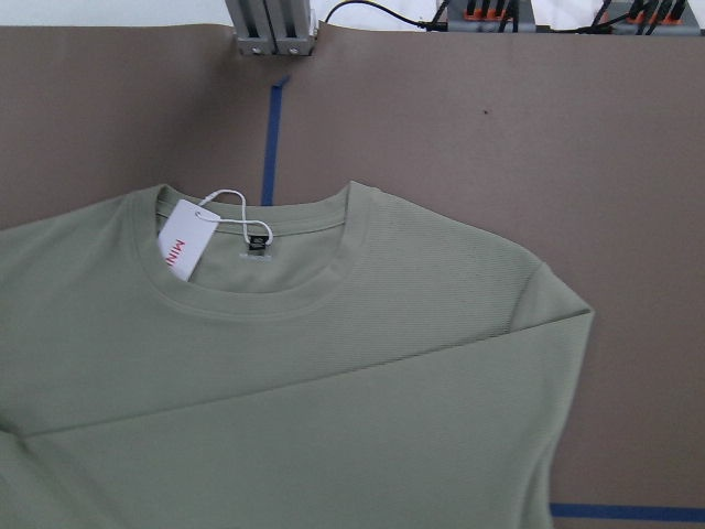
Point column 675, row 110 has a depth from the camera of 0.443 meters.
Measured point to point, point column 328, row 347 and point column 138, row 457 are 0.168 meters apart.
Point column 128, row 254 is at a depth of 0.426 meters.
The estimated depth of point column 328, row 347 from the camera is 0.408 meters.
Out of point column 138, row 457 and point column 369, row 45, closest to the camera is point column 138, row 457.
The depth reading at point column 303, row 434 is 0.392 meters.
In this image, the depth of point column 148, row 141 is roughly 0.448 meters.
